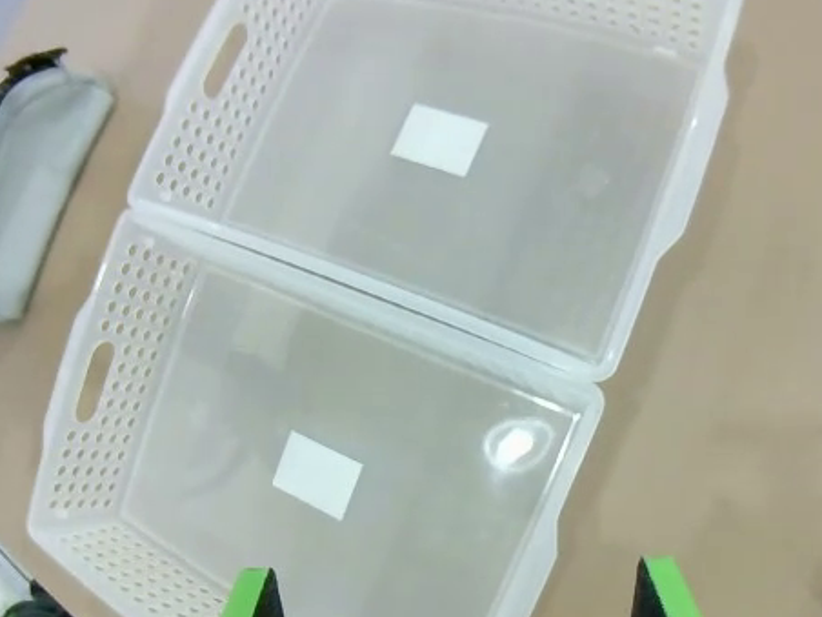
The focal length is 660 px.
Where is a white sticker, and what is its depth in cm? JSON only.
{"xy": [315, 475], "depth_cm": 37.4}
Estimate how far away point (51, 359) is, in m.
0.451
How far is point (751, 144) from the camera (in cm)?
31.9
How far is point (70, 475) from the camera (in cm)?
36.7
